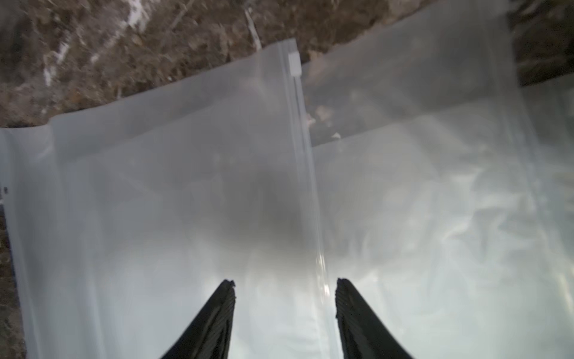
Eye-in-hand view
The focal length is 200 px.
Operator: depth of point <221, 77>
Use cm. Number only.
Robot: 14.6
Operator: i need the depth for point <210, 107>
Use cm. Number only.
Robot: 14.9
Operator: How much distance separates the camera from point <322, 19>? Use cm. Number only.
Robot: 12.6
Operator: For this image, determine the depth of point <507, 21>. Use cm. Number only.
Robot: 10.2
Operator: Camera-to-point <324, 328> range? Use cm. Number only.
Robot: 13.3
